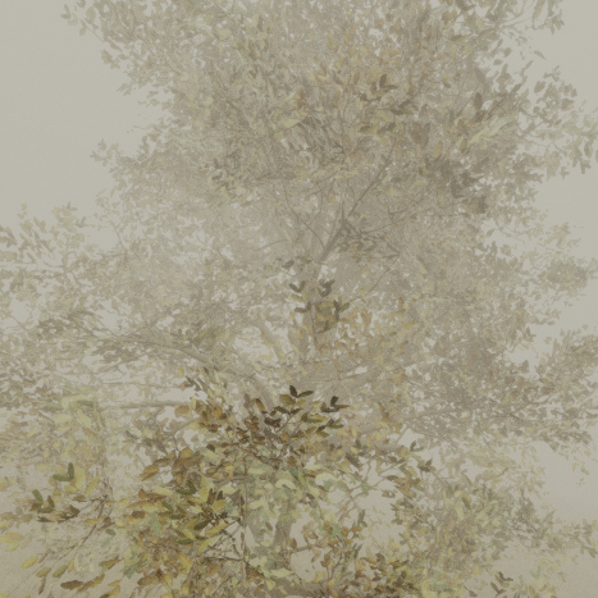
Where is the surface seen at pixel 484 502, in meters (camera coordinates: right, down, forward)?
(2.65, 2.88, 5.56)

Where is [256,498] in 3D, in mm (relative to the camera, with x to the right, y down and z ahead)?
(-500, 2550, 5335)

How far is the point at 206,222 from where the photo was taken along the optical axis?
28.2 ft

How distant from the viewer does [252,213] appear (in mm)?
11345

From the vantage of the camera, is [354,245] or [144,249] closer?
[354,245]

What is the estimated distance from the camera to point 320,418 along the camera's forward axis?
3.17 m

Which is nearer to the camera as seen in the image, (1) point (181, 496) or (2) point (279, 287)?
(1) point (181, 496)

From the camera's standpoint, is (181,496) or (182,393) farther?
(182,393)

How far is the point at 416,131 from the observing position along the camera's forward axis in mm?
4820

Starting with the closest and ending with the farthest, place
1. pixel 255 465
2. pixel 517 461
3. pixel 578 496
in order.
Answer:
pixel 255 465
pixel 578 496
pixel 517 461

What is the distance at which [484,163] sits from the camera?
492cm

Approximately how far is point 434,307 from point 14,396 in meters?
7.67

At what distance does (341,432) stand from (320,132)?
11.3 ft

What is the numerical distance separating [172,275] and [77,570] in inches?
239

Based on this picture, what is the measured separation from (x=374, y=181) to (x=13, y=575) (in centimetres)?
1466

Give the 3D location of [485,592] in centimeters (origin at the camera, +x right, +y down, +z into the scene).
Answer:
(716, 1112, 1489)

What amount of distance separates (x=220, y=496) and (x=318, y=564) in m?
14.5

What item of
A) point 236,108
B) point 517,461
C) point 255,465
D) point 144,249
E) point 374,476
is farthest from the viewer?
point 517,461

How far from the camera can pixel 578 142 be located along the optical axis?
5.45 m

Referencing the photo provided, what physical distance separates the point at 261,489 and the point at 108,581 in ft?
35.9

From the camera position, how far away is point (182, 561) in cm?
379

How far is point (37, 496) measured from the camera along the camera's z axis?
365cm

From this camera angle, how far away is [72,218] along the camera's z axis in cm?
767
